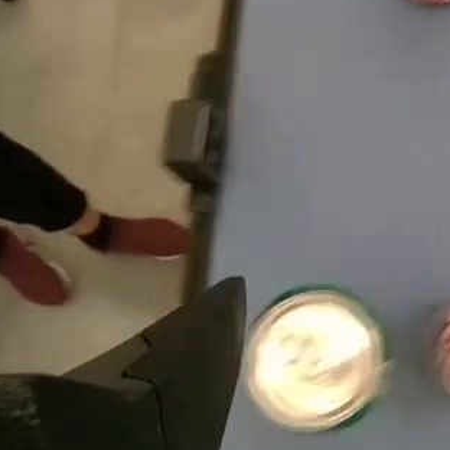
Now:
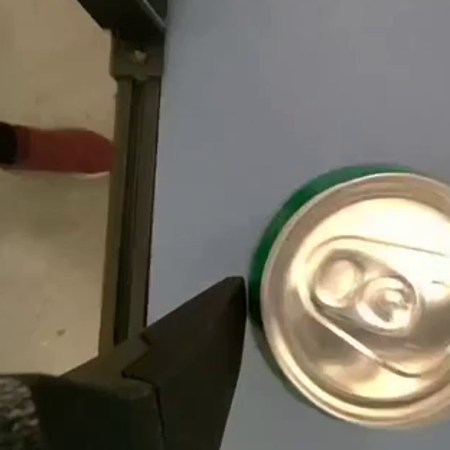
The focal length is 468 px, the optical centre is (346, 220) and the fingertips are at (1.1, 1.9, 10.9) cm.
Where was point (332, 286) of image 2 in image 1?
[285, 352]
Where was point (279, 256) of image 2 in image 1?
[256, 336]
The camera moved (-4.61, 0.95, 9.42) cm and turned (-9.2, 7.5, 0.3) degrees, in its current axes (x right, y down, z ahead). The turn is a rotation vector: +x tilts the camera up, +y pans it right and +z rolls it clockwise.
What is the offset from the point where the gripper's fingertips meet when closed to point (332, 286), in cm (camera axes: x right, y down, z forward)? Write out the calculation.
In image 1: (285, 352)
Lens distortion: small
With the camera's turn undone = (285, 352) rotated by (9.2, -7.5, -0.3) degrees = (225, 276)
Parallax in x = 225 − 332 = -107 px
Pixels from centre = 225 − 346 = -121 px
Depth = (focal length × move right − pixels from centre × move ahead) / parallax = (468 × (-4.61) − (-121) × 9.42) / (-107) = (-2157.48 − (-1139.82)) / (-107) = -1017.66 / (-107) = 9.5 cm
Right of the camera = (x − centre x) × depth / focal length = (332 − 346) × 9.5 / 468 = -0.3 cm
Down from the camera = (y − centre y) × depth / focal length = (286 − 220) × 9.5 / 468 = 1.3 cm
Offset = (right, down, depth) − fingertips = (-0.3, 1.3, 9.5) − (1.1, 1.9, 10.9) = (-1.4, -0.6, -1.4) cm
Between the fingers? yes
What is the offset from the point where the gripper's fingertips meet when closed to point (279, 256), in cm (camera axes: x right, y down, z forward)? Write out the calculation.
In image 1: (256, 336)
Lens distortion: small
With the camera's turn undone = (256, 336) rotated by (9.2, -7.5, -0.3) degrees = (194, 262)
Parallax in x = 194 − 279 = -85 px
Pixels from centre = 194 − 346 = -152 px
Depth = (focal length × move right − pixels from centre × move ahead) / parallax = (468 × (-4.61) − (-152) × 9.42) / (-85) = (-2157.48 − (-1431.84)) / (-85) = -725.64 / (-85) = 8.5 cm
Right of the camera = (x − centre x) × depth / focal length = (279 − 346) × 8.5 / 468 = -1.2 cm
Down from the camera = (y − centre y) × depth / focal length = (256 − 220) × 8.5 / 468 = 0.7 cm
Offset = (right, down, depth) − fingertips = (-1.2, 0.7, 8.5) − (1.1, 1.9, 10.9) = (-2.3, -1.2, -2.4) cm
Between the fingers? no
